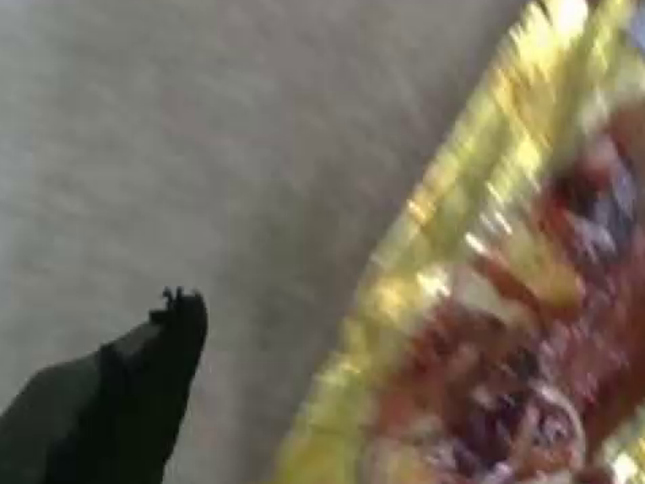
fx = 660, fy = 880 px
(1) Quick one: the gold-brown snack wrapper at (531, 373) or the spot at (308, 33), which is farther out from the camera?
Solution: spot at (308, 33)
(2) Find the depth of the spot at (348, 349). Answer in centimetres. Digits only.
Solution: 13.1
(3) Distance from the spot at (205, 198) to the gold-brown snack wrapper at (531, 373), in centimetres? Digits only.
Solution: 7.6
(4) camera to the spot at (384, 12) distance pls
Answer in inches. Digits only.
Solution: 5.7
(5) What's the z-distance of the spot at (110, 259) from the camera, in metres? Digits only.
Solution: 0.156
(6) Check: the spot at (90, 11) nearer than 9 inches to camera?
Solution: yep
